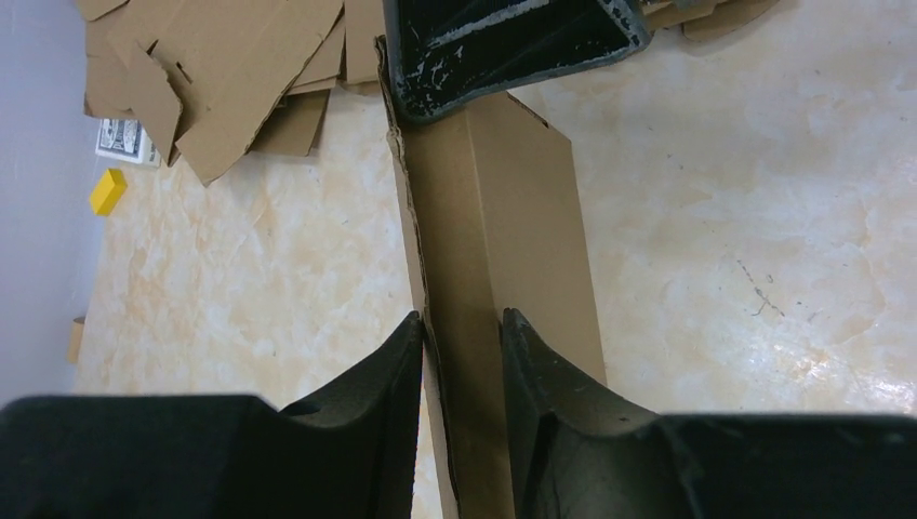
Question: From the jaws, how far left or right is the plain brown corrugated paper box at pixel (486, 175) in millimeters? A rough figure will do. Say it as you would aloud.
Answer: Right seven millimetres

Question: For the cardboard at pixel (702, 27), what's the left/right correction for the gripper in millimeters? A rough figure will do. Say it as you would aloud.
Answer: Right one hundred eighteen millimetres

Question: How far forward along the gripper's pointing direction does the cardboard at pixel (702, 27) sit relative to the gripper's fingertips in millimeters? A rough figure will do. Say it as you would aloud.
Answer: One hundred fifty-eight millimetres

